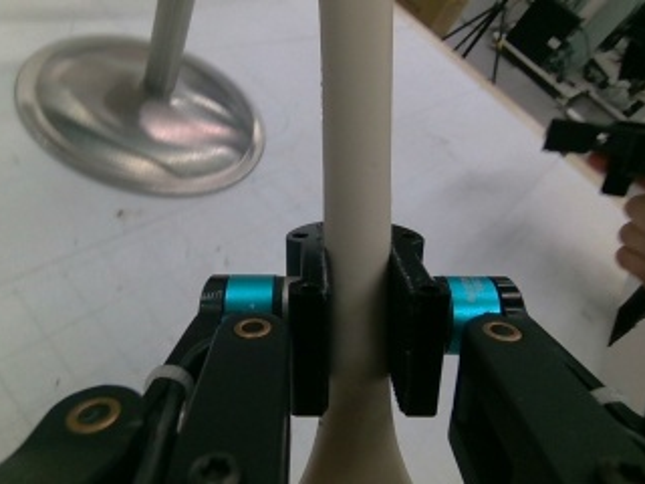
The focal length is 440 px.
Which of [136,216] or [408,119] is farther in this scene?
[408,119]

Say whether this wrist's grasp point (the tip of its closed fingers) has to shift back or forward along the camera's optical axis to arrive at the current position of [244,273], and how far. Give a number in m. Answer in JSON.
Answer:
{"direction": "forward", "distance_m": 0.118}

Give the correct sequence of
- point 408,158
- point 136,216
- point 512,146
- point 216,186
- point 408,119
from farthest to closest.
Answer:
point 512,146, point 408,119, point 408,158, point 216,186, point 136,216

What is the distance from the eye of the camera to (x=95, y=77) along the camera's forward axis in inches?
10.21

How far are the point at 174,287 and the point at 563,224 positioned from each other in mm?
375

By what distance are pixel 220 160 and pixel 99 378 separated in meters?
0.14

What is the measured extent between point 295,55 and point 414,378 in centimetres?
37.5

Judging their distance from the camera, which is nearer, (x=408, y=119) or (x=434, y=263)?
(x=434, y=263)

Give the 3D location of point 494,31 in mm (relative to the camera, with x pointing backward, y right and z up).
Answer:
(-2637, 1030, 1263)

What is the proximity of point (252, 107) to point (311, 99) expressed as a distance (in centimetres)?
6.5

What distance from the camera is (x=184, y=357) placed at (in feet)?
0.23

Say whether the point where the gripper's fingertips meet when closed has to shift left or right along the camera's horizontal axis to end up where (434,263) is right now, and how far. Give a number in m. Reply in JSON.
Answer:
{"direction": "right", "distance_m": 0.071}

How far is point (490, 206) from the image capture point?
38.6 centimetres

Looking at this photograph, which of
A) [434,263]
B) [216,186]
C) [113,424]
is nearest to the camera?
[113,424]

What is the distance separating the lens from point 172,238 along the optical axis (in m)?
0.23

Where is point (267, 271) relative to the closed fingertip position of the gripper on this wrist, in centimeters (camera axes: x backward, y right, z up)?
(-12.5, -3.6, -0.9)

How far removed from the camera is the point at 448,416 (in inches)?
9.20

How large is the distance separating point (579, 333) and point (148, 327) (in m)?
0.31

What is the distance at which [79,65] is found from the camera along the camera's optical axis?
10.29 inches

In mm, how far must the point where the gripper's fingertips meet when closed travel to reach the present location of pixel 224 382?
60

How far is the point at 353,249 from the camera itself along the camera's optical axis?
77 millimetres

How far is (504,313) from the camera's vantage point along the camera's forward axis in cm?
8.0

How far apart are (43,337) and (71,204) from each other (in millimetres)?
71

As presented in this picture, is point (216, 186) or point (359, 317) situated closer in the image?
point (359, 317)

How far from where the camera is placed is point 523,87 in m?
2.55

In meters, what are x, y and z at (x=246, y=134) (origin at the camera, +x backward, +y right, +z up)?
(-0.294, -0.051, 0.073)

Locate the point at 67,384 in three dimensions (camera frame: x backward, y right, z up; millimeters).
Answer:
(-165, -99, -55)
